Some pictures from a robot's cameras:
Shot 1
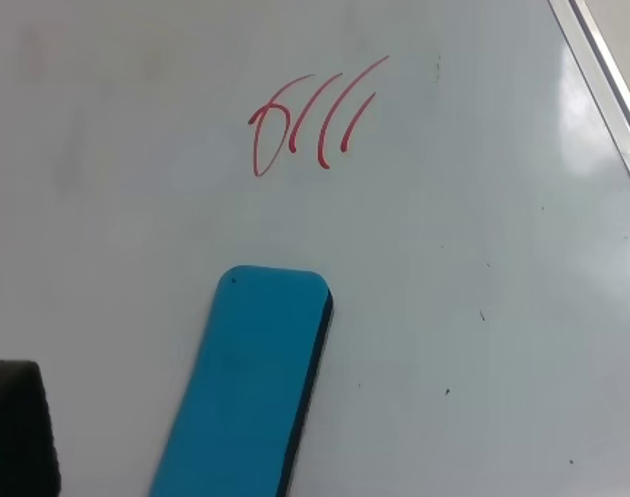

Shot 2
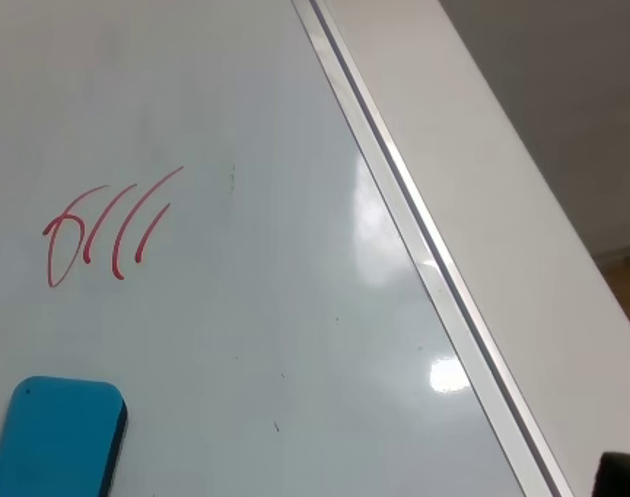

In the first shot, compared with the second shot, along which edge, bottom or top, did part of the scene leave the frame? top
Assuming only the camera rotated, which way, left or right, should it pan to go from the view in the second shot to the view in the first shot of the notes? left
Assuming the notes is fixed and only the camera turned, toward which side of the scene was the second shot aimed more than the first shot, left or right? right
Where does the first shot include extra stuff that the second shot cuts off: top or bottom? bottom
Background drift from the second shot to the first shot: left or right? right
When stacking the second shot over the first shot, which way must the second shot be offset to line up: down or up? up
